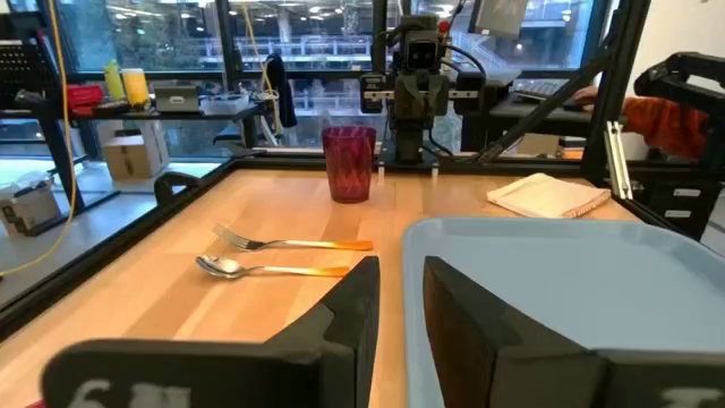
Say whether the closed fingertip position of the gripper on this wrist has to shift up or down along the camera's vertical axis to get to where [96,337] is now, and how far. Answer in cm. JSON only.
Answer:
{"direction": "down", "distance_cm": 9.9}

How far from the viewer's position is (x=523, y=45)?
3.305 meters

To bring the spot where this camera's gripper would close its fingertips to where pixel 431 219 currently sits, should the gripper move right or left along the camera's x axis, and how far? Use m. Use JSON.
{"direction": "right", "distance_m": 0.076}

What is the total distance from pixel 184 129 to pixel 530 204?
3.511 metres

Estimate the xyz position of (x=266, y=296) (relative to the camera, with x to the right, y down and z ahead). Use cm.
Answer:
(-10.5, 9.4, 38.6)

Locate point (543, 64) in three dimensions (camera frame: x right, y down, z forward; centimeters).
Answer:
(163.0, -131.6, 334.6)

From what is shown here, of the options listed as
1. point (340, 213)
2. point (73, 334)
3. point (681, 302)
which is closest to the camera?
point (73, 334)

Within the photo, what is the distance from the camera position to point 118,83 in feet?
7.463

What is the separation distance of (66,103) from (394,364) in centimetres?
222.4

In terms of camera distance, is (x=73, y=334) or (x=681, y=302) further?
(x=681, y=302)

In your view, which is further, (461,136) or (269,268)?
(461,136)

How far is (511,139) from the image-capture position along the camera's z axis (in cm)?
72.1

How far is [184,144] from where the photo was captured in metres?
3.466

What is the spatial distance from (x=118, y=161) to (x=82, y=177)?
38.0 cm

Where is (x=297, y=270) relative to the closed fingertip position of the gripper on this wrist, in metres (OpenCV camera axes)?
(-0.090, 0.055, 0.319)

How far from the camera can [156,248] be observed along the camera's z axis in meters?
0.473

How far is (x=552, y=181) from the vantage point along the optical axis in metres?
0.666

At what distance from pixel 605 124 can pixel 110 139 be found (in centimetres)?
380.7

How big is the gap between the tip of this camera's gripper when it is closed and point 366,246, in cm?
37.3

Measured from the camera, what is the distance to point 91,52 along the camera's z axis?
3376 millimetres

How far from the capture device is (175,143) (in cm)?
346.7

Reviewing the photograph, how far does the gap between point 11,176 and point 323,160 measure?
362.0cm

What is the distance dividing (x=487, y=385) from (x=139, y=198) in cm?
329.8

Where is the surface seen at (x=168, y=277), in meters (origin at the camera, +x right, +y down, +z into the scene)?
(-0.225, 0.080, 0.415)

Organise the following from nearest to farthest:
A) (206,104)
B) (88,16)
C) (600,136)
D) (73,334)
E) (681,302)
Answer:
(73,334)
(681,302)
(600,136)
(206,104)
(88,16)

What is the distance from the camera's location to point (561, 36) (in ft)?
10.671

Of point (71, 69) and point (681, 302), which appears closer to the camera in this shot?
point (681, 302)
